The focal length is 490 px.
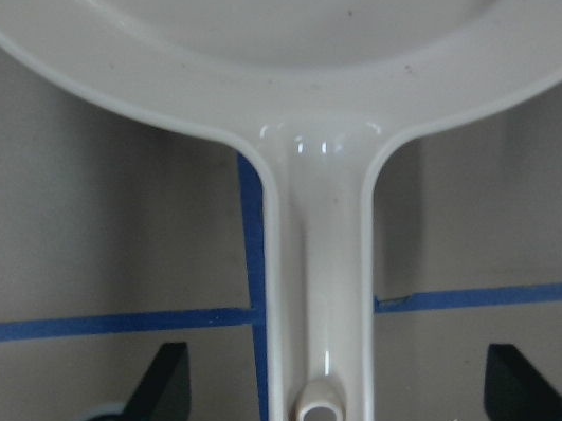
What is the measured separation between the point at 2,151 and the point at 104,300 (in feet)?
0.246

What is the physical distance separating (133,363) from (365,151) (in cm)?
14.5

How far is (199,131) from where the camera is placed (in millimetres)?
183

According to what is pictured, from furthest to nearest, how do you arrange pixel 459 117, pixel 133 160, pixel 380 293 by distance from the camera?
pixel 380 293, pixel 133 160, pixel 459 117

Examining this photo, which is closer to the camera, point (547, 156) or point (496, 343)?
point (547, 156)

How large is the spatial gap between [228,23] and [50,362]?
0.172 m

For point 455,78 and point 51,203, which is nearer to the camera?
point 455,78

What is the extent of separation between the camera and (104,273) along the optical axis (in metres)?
0.218

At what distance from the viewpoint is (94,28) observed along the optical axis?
180mm

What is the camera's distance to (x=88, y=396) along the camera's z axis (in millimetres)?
236

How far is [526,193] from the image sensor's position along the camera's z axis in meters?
0.213

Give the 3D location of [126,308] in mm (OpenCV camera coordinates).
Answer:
(-70, 44, 223)

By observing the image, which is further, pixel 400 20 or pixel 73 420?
pixel 73 420

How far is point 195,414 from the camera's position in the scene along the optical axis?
0.241m

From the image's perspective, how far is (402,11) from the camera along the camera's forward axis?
0.187m

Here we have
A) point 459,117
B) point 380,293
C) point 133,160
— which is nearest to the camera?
point 459,117

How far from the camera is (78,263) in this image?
0.216 metres

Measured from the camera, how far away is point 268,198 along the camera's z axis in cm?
20.2

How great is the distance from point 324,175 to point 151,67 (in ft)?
0.255

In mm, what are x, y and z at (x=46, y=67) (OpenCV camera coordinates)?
(-77, -47, 165)

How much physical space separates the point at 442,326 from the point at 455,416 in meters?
0.054

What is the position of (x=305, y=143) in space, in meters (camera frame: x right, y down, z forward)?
(0.010, -0.027, 0.196)

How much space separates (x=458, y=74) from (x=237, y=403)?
180 millimetres
